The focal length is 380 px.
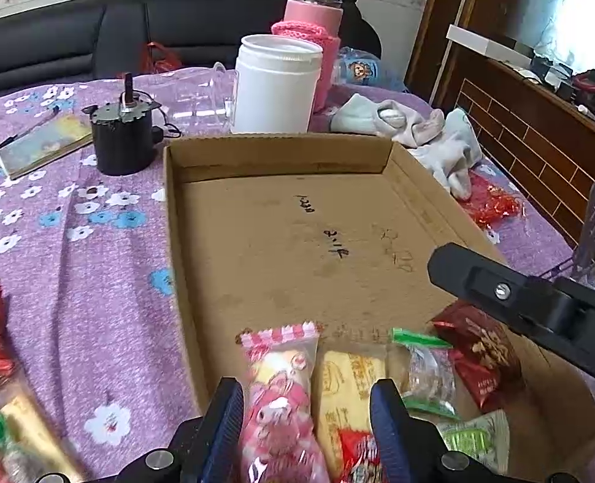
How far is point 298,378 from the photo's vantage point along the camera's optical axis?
16.3 centimetres

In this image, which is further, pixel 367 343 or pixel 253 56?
pixel 253 56

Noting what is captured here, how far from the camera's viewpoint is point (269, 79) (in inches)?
12.98

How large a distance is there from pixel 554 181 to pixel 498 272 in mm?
918

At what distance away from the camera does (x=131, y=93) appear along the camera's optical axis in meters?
0.30

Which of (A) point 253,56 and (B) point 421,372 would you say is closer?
(B) point 421,372

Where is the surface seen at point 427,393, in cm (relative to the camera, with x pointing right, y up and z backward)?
(6.5, -7.4, -16.7)

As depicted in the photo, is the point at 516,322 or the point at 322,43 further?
the point at 322,43

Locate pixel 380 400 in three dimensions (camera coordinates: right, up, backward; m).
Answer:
(0.025, -0.047, -0.103)

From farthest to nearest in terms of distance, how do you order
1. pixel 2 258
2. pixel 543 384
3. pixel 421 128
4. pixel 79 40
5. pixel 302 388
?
pixel 79 40 → pixel 421 128 → pixel 2 258 → pixel 543 384 → pixel 302 388

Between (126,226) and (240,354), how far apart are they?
5.25 inches

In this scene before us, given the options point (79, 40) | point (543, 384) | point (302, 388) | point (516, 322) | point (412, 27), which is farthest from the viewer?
point (412, 27)

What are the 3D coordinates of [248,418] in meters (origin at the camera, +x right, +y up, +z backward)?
(-0.023, -0.079, -0.155)

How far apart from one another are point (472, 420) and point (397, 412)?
113 mm

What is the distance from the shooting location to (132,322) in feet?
0.65

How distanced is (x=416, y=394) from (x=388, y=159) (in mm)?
238

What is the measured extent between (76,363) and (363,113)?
0.37 meters

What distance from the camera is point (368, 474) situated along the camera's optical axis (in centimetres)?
12.9

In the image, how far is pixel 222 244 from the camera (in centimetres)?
25.1

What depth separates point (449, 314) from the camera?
0.21 metres

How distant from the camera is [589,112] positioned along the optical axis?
2.302ft

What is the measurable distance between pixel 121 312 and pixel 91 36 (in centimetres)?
128.8

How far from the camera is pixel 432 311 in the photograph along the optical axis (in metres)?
0.23
